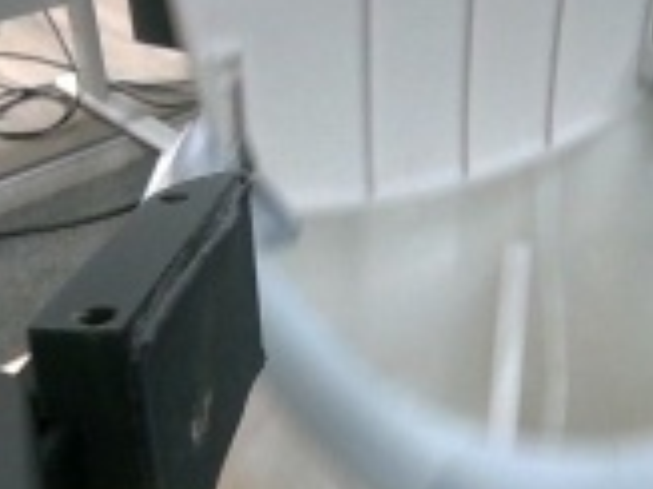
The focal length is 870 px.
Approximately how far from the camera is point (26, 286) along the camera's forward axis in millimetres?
1598

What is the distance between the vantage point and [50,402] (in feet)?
0.26

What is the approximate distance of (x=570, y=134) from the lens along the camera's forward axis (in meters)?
0.28

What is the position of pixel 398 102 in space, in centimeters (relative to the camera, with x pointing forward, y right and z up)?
(23.8, 2.0, 3.9)

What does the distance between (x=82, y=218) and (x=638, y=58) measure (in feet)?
5.25

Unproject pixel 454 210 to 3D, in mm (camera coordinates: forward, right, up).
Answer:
(263, 40, 10)

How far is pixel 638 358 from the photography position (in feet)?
0.94

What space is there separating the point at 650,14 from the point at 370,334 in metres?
0.13

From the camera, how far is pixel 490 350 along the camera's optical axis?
11.01 inches

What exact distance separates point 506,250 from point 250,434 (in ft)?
0.45

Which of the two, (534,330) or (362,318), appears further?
(534,330)

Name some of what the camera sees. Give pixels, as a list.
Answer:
- rim ring [494,470]

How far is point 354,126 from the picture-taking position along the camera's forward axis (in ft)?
0.77

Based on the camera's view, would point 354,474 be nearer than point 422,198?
Yes

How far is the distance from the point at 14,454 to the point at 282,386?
3.50 inches

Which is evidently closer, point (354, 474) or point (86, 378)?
point (86, 378)

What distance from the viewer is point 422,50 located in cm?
23.4

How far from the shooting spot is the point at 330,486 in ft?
0.48
